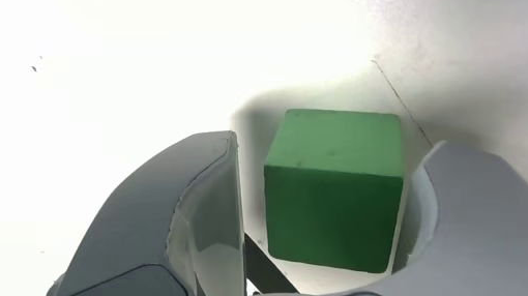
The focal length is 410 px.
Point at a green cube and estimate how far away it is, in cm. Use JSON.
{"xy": [333, 214], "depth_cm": 12.4}
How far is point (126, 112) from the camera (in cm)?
17.8
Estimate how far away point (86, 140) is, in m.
0.19
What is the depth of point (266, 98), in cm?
15.4
